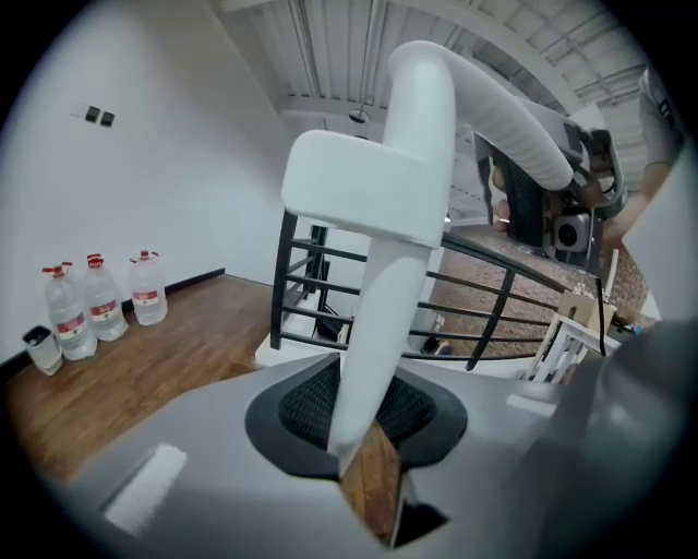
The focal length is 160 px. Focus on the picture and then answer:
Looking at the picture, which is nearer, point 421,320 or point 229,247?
point 229,247

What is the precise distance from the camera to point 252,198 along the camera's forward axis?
2283 millimetres

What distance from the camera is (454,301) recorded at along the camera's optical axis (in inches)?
201.60

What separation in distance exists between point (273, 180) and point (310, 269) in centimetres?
223.0

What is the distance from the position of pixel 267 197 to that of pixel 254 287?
184.2cm

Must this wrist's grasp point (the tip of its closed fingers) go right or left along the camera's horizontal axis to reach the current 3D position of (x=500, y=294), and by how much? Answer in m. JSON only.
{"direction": "right", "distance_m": 1.012}

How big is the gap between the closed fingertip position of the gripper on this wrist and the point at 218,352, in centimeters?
118.3

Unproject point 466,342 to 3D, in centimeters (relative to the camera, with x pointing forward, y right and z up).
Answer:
(403.0, 341.7, -202.6)

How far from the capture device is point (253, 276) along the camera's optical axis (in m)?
2.96

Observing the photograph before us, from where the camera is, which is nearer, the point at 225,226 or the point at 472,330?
the point at 225,226

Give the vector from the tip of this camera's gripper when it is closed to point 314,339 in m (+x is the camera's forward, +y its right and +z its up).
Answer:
(0.830, -0.219, -0.343)

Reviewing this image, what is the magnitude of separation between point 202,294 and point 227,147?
1704 mm

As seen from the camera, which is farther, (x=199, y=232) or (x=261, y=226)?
(x=261, y=226)

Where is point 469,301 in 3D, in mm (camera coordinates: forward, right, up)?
(4430, 3731, -891)

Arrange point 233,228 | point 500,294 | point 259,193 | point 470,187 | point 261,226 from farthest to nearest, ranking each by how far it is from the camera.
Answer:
point 470,187, point 261,226, point 259,193, point 233,228, point 500,294

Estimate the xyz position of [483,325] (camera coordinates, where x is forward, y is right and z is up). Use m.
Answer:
(3.655, 3.660, -1.439)

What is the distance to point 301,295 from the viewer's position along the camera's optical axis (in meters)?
1.58

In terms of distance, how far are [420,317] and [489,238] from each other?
401.5 centimetres

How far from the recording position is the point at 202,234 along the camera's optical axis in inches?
58.98

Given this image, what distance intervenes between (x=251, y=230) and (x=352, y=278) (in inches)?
168.97

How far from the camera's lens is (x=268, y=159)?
91.60 inches

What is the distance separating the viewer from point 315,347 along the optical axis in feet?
3.38

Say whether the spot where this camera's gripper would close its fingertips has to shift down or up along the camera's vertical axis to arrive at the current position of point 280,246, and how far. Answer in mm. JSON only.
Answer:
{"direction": "up", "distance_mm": 190}

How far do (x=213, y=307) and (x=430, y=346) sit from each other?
613.3 cm

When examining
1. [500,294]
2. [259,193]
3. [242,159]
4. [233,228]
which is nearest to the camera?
[500,294]

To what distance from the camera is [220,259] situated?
1.94 metres

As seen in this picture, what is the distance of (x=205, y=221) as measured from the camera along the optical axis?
149.4 centimetres
